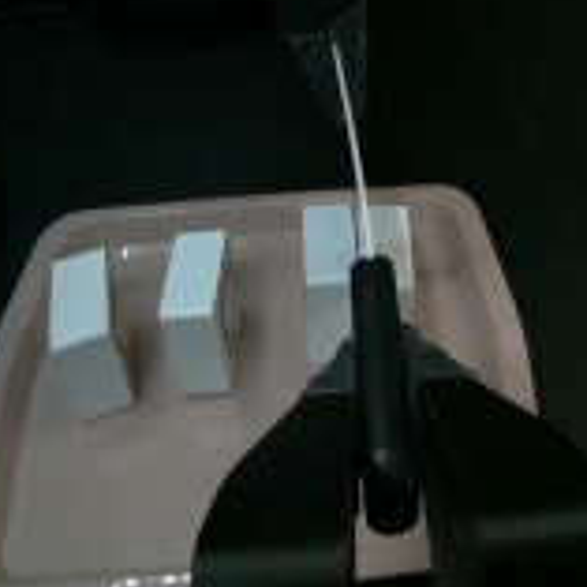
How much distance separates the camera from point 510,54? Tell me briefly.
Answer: Seen from the camera, point 510,54 lies at a depth of 37.0 centimeters.
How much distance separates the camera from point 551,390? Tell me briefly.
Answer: Seen from the camera, point 551,390 lies at a depth of 23.9 centimeters.
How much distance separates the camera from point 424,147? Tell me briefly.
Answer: Seen from the camera, point 424,147 lies at a depth of 32.8 centimeters.
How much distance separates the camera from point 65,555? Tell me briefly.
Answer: Seen from the camera, point 65,555 lies at a depth of 22.6 centimeters.
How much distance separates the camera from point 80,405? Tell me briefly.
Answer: Seen from the camera, point 80,405 lies at a depth of 24.8 centimeters.
